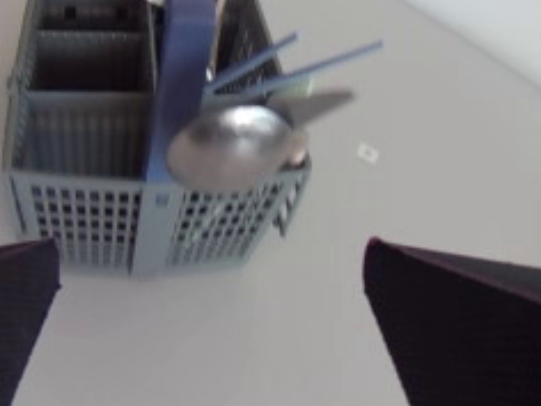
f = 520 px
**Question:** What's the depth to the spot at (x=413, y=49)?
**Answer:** The depth is 55.3cm.

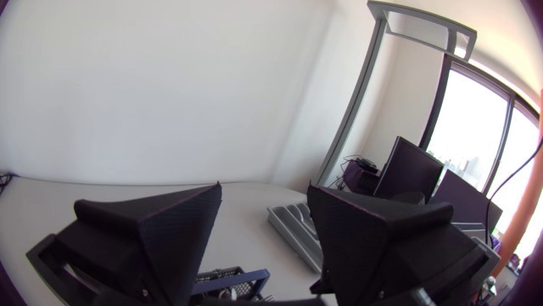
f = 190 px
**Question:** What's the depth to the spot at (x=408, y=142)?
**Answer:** The depth is 106.9cm.

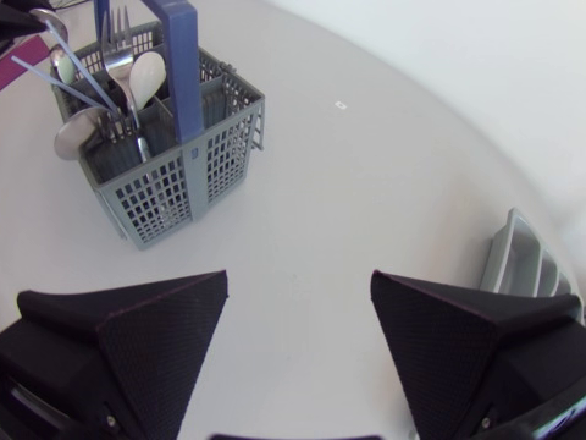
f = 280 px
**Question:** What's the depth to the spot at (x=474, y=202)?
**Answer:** The depth is 39.4cm.

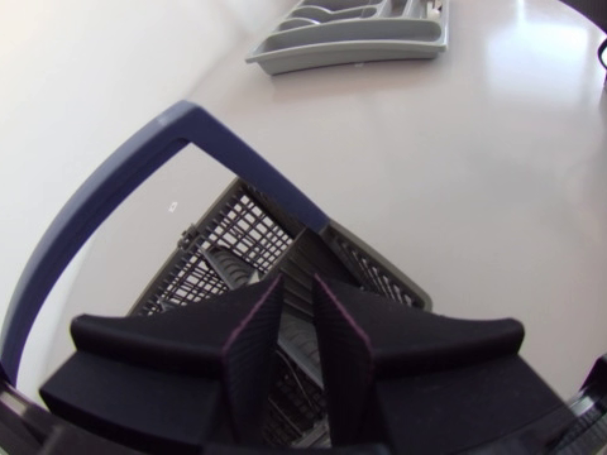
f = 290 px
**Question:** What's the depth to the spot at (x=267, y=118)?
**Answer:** The depth is 42.7cm.

